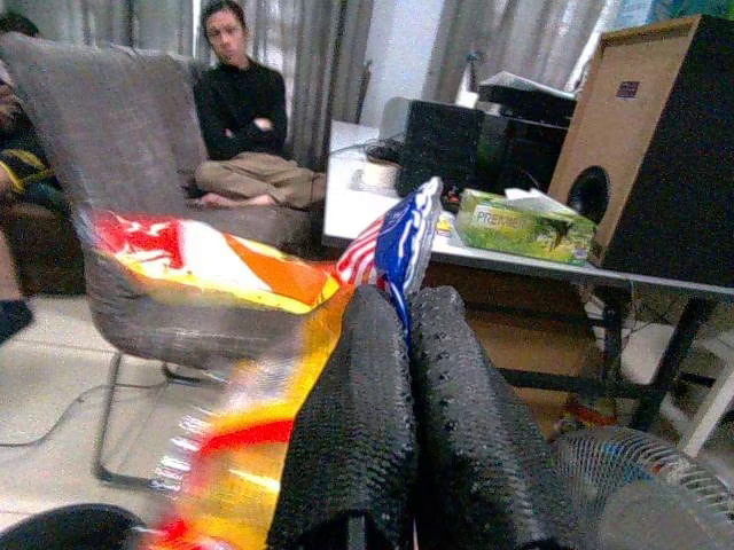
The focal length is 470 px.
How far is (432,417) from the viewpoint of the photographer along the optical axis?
6.2 cm

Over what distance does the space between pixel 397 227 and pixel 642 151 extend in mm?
688

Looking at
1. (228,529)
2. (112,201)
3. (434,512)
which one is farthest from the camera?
(112,201)

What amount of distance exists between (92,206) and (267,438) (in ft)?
2.73

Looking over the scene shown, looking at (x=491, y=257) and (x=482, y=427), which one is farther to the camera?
(x=491, y=257)

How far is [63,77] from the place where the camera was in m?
0.75

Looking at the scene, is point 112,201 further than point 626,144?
Yes

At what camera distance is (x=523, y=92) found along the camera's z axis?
41.04 inches

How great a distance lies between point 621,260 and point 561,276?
0.11m

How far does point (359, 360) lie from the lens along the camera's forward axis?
66mm

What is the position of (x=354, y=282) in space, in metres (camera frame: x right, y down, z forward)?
(-0.004, 0.004, 0.121)

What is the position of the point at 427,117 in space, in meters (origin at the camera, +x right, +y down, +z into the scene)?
(0.110, -0.284, 0.888)

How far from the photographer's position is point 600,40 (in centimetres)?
80.4

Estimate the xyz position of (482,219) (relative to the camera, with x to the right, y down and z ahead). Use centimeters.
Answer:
(16.9, -7.1, 70.0)

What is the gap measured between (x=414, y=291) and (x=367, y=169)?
0.94 meters

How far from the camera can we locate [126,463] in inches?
43.19

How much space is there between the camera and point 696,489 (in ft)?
2.00

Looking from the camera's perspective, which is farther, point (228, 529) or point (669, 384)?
point (669, 384)

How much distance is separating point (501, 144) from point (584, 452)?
1.997ft

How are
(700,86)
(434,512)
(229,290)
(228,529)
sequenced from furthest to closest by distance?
(700,86) → (229,290) → (228,529) → (434,512)

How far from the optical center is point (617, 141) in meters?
0.73

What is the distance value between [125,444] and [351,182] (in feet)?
2.79

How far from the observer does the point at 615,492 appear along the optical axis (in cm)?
68.2
